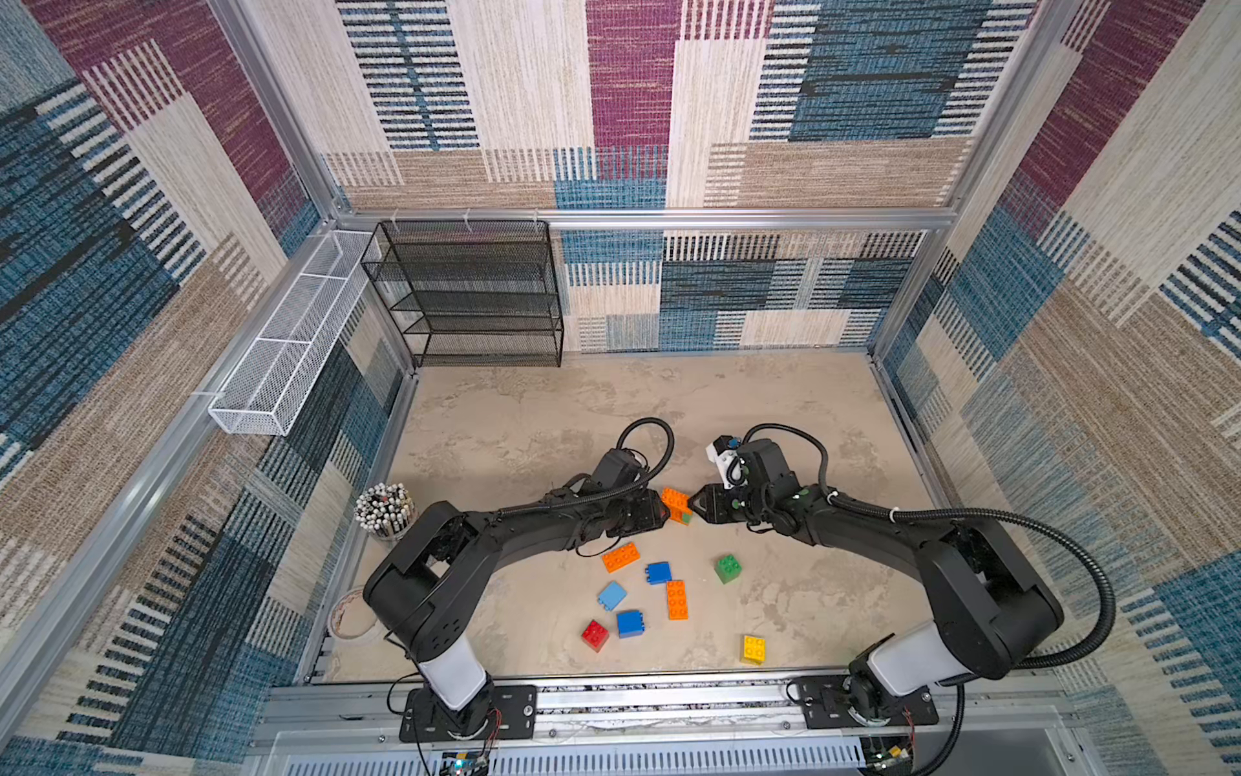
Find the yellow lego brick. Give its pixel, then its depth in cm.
(755, 651), 77.2 cm
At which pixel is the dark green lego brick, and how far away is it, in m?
(728, 568), 0.858 m
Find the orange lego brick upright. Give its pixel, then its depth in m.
(677, 604), 0.849 m
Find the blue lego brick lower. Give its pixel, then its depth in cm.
(631, 623), 82.1 cm
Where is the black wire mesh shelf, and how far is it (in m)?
(460, 292), 1.120 m
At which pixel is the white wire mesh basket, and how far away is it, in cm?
(274, 377), 73.2 cm
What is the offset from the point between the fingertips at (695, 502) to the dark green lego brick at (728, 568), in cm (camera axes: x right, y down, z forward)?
5.1, 10.3, -5.3
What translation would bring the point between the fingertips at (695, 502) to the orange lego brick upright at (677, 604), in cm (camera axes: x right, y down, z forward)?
-4.0, 16.3, -6.2
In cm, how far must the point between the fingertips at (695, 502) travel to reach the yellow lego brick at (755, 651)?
26.0
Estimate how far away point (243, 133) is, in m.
0.74
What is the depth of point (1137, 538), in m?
0.64
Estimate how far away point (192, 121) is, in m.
0.65
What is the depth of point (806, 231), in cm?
102.6
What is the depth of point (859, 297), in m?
1.16
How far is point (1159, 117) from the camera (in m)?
0.60
